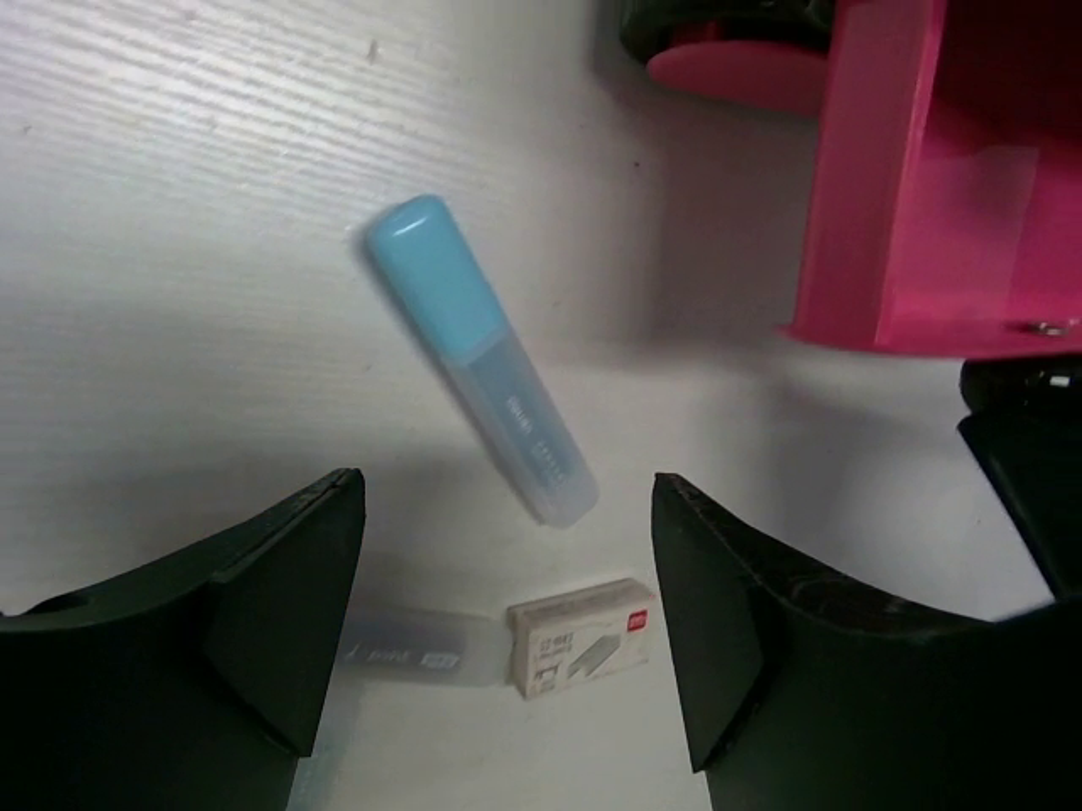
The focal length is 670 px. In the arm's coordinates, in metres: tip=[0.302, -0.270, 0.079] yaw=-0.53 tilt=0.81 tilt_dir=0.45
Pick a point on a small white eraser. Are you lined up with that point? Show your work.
Small white eraser: pixel (577, 637)
Going straight down, the gripper lands at: (406, 422)
Gap right in the picture ≈ 0.054 m
Gap up in the picture ≈ -0.083 m
Picture right, in the arm's axes = (cos(yaw), sin(yaw)) = (cos(-0.53), sin(-0.53)) = (0.863, -0.506)
Picture up, in the arm's axes = (-sin(yaw), cos(yaw)) = (0.506, 0.863)
Move = gap right × picture right + gap up × picture up = 0.054 × (0.863, -0.506) + (-0.083) × (0.506, 0.863) = (0.005, -0.099) m
Target = tip + move = (0.302, -0.270) + (0.005, -0.099) = (0.307, -0.369) m
Length of the move = √(0.005² + (-0.099)²) = 0.099 m
Lined up (within 0.02 m)? 0.099 ≥ 0.02, so no
